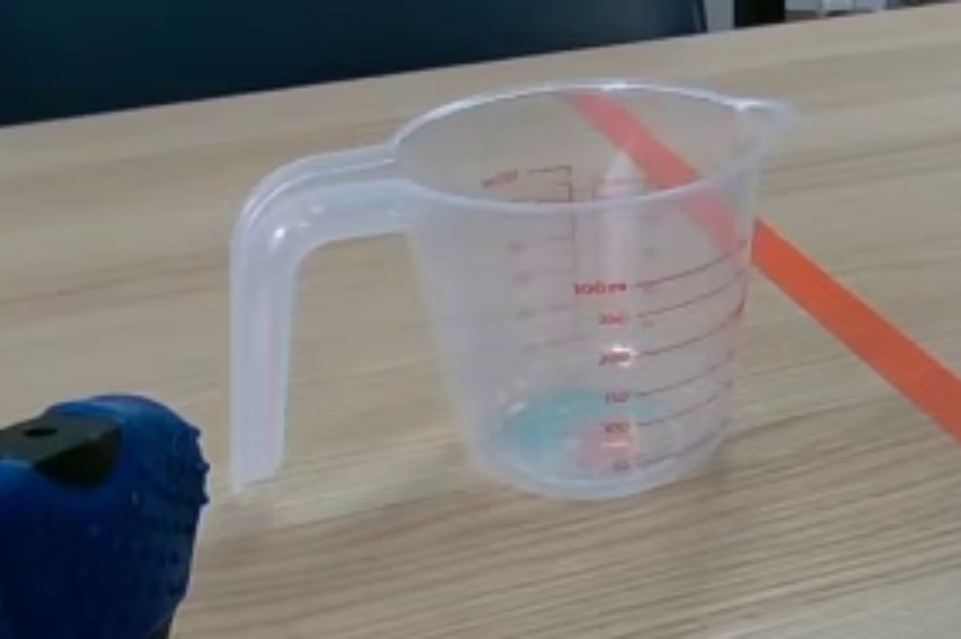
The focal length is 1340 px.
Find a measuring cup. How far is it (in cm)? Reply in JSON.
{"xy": [546, 278], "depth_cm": 29.9}
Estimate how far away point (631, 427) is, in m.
0.33
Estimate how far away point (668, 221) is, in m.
0.29
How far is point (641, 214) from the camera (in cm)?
28.9
